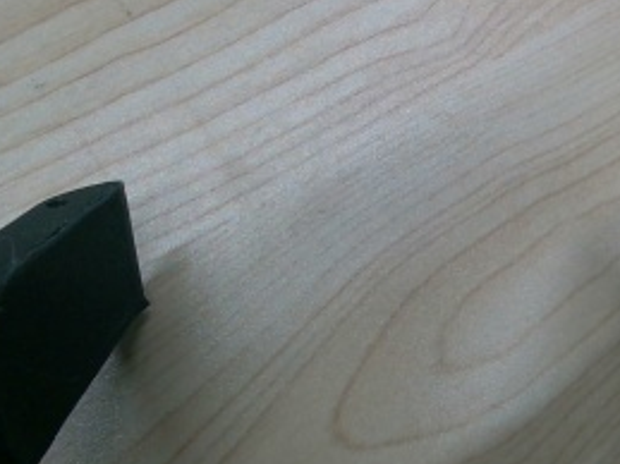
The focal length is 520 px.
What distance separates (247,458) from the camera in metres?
0.091

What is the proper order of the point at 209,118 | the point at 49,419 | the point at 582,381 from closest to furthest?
the point at 49,419 → the point at 582,381 → the point at 209,118

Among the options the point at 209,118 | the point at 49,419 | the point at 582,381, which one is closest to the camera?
the point at 49,419

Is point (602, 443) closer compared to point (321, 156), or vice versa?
point (602, 443)

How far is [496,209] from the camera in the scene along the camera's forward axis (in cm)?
10.2

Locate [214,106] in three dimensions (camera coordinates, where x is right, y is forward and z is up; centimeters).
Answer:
(-2.0, 11.5, 2.7)

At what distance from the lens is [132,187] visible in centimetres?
10.9

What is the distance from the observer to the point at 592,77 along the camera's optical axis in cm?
11.1

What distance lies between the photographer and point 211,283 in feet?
0.333

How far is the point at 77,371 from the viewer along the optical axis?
7.5 centimetres

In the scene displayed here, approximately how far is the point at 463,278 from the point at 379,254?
0.66 inches

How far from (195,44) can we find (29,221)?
0.063m

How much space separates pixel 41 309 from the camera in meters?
0.067

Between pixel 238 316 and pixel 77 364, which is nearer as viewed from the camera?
pixel 77 364

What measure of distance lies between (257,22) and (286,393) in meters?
0.083

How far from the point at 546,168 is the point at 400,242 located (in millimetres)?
35

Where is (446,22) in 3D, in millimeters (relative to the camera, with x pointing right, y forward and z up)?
(32, 119, 49)

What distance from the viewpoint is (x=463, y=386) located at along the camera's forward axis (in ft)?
0.301

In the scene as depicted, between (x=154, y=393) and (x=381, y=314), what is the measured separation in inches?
1.69

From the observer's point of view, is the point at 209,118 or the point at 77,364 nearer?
the point at 77,364

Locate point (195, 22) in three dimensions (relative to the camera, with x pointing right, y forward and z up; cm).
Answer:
(-2.6, 12.3, 4.9)

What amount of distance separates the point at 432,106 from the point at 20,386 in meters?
0.089

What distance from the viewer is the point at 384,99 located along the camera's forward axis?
0.112m
